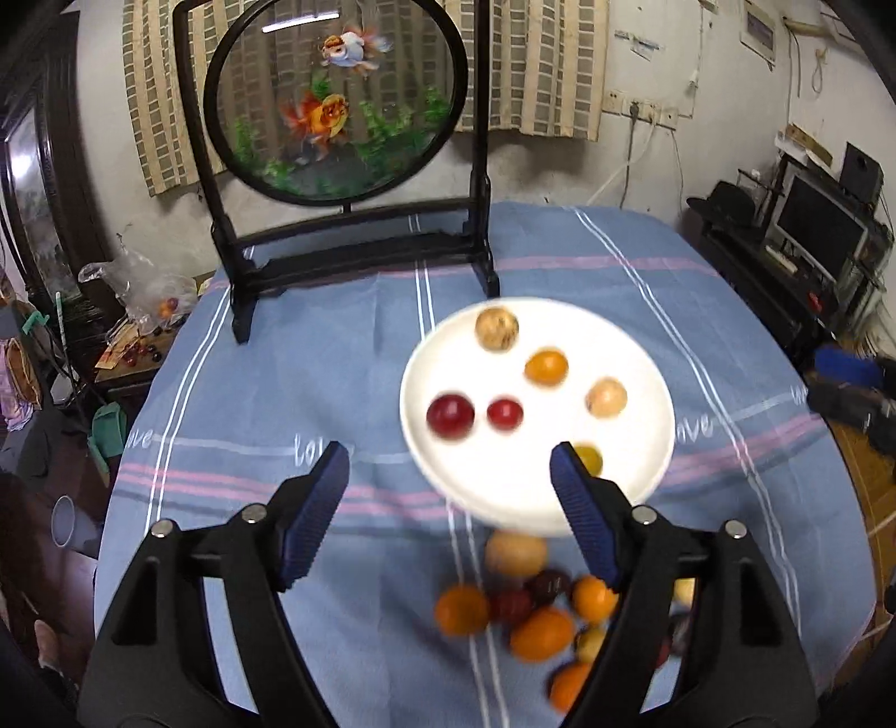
Grasp planning: width of the larger red fruit at pixel column 449, row 415? I need it in cm. I'd estimate 3.8 cm.
Please report the distance between the lens and the white plate at pixel column 496, row 474. I need it in cm. Maybe 27.0 cm.
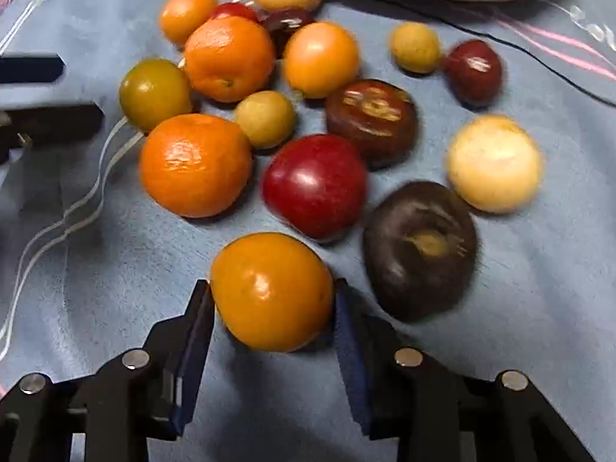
Grasp planning: width of the shiny orange fruit at pixel column 194, row 157? I need it in cm. I'd estimate 4.6 cm.
Please report the distance between the lens and the smaller yellow fruit at pixel column 414, row 44. I need it in cm. Maybe 15.2 cm.
